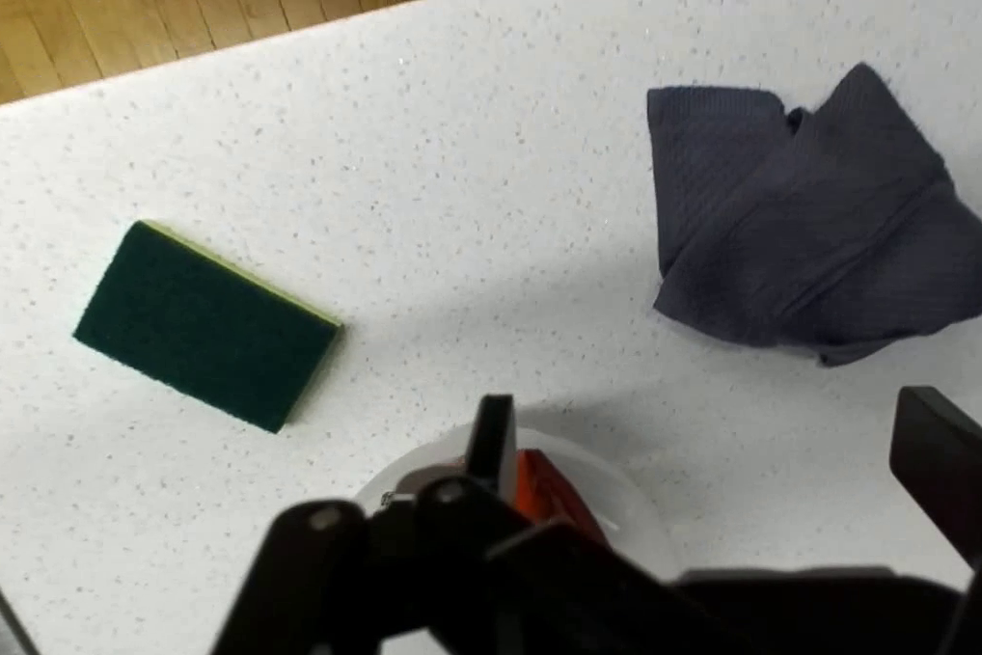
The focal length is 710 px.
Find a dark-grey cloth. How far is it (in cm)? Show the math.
Pixel: (825, 244)
Endpoints: (659, 237), (959, 201)
Size in the image = √((959 − 659)² + (237 − 201)²) = 302 px
Real size ≈ 16.4 cm
Depth = focal length × real size ÷ size in the image = 710 × 16.4 ÷ 302 = 38.6 cm
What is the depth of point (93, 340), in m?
0.356
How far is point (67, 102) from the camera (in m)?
0.339
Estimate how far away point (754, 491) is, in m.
0.474
